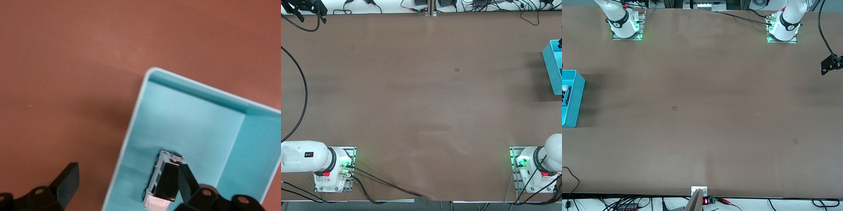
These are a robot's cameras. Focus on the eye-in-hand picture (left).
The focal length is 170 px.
* **the jeep @ (159,185) left/right of gripper:** Right
* **forward reach from the gripper tips to the jeep @ (159,185):** 12.9 cm
* **EE-frame vertical error the jeep @ (159,185):** 9.8 cm down
